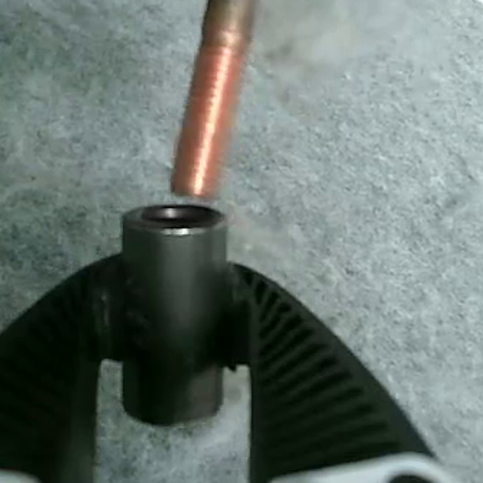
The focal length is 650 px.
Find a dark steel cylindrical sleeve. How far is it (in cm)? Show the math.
Pixel: (175, 265)
Edges: (175, 205), (177, 422)
Span in the image = √((177 - 175)² + (422 - 205)²) = 217 px
Physical span ≈ 3.8 cm
Depth = focal length · physical span / span in the image = 650 · 3.8 / 217 = 11.4 cm
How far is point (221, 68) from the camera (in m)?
0.112
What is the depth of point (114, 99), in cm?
25.7
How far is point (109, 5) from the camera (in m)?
0.291
